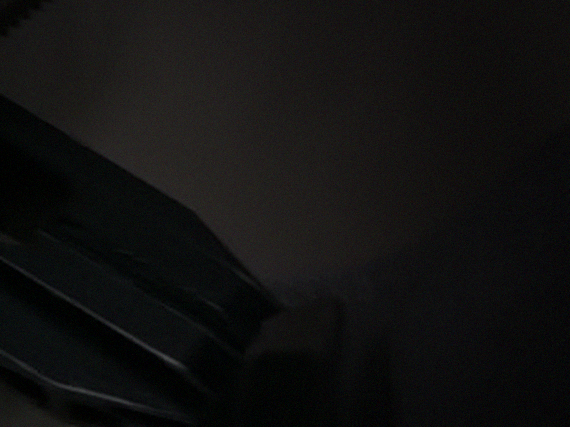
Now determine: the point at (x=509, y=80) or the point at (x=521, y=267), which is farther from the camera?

The point at (x=509, y=80).

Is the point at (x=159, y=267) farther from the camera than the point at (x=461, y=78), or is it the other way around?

The point at (x=461, y=78).

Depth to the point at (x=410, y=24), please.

6.5 in.

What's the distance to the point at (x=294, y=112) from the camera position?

6.2 in.

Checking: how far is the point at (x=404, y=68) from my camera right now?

6.2 in.

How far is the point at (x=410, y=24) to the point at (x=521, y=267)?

4.2 in.

